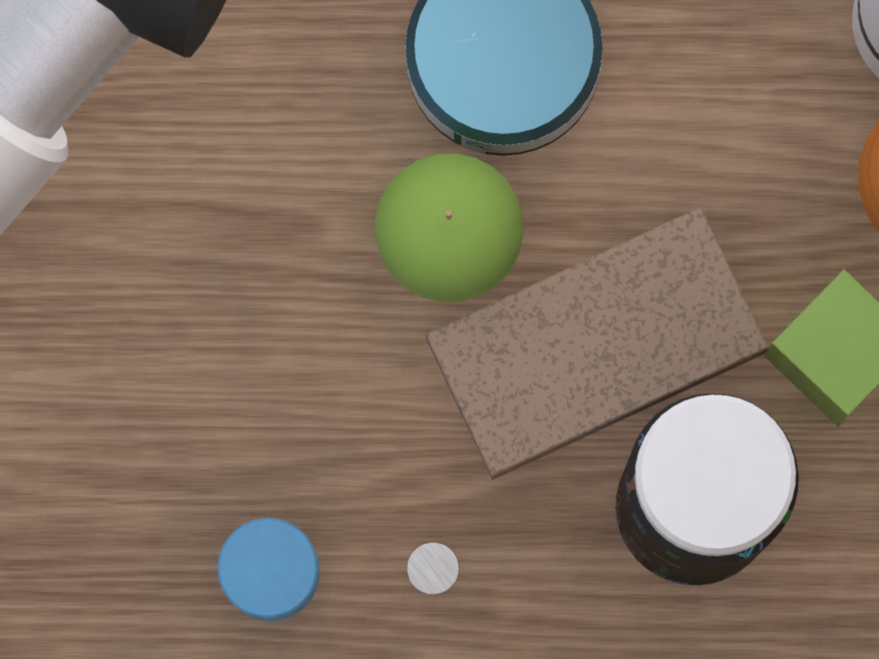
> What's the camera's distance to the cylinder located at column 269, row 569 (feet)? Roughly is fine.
5 feet
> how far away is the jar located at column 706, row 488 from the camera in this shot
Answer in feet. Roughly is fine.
5 feet
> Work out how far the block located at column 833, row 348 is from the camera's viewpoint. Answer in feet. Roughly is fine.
5 feet
